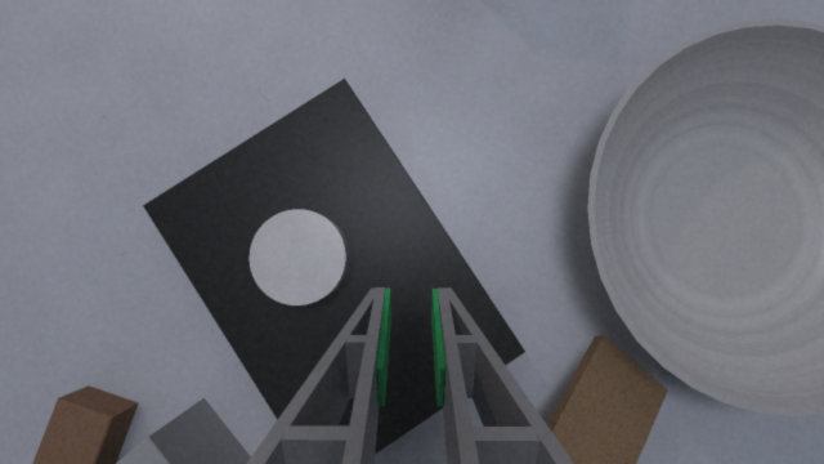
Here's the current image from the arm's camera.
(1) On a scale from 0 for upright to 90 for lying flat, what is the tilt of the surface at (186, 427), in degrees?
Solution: 0
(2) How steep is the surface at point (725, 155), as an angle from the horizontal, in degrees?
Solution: 0
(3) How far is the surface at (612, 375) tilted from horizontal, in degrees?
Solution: 21
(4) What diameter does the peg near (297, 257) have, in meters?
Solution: 0.046
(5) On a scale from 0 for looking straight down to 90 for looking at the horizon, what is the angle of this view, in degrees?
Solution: 3
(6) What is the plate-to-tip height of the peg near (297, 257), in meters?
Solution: 0.014
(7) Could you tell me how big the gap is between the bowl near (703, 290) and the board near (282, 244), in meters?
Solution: 0.049
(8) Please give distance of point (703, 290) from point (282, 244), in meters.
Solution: 0.223
